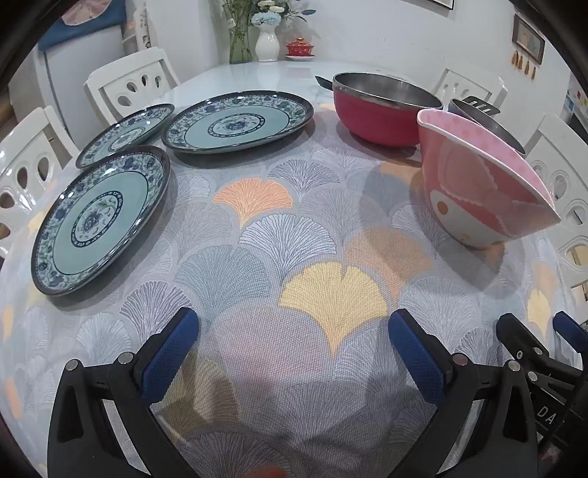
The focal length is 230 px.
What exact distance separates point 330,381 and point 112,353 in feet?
0.399

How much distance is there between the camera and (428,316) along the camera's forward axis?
0.342ft

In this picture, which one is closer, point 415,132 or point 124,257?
point 124,257

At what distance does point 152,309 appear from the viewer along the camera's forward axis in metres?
0.108

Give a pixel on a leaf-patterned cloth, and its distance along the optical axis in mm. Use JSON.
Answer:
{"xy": [294, 239], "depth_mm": 136}

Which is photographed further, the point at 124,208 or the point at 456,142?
the point at 124,208

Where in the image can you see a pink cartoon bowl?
(481, 184)

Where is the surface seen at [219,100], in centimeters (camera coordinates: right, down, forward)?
(-10.3, -20.7, 26.2)

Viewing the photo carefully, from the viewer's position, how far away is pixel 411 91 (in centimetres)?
19.3

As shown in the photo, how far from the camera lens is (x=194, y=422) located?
7.3 centimetres

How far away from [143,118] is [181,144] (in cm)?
19.4

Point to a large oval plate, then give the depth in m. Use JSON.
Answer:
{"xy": [239, 121], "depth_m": 0.234}

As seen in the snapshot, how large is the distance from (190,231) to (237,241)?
0.036 m

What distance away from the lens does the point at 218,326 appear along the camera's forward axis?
10.4 centimetres

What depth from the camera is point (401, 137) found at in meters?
0.173

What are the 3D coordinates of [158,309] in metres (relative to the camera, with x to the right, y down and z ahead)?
(-0.075, 0.037, 0.108)

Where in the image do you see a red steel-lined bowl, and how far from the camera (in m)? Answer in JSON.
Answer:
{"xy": [382, 110], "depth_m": 0.155}

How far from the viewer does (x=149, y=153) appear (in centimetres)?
18.1

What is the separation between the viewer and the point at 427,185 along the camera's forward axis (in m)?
0.138

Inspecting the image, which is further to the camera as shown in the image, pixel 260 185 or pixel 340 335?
pixel 260 185

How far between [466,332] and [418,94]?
249 mm

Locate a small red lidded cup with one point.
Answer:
[300,48]
